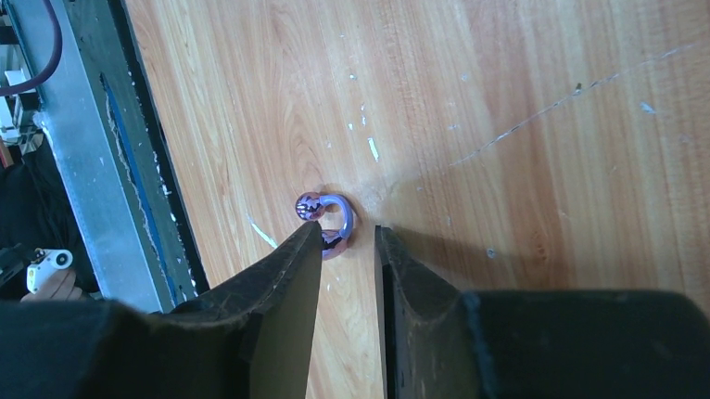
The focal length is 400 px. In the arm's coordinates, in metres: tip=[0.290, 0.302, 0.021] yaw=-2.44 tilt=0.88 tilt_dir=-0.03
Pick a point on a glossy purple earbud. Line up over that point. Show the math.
Glossy purple earbud: pixel (313, 201)
Going straight down, the gripper lands at: (368, 223)
Offset right in the image ≈ -0.027 m
Offset up in the image ≈ 0.003 m
Image right, in the arm's axes = (cos(yaw), sin(yaw)) = (cos(-2.44), sin(-2.44)) = (-0.764, -0.645)
Image up, in the arm's axes = (-sin(yaw), cos(yaw)) = (0.645, -0.764)
Move = offset right × image right + offset up × image up = -0.027 × (-0.764, -0.645) + 0.003 × (0.645, -0.764) = (0.023, 0.015) m
New position = tip + move = (0.290, 0.302) + (0.023, 0.015) = (0.313, 0.317) m
Distance to move = √(0.023² + 0.015²) = 0.027 m
Already lined up (within 0.02 m)? 0.027 ≥ 0.02, so no
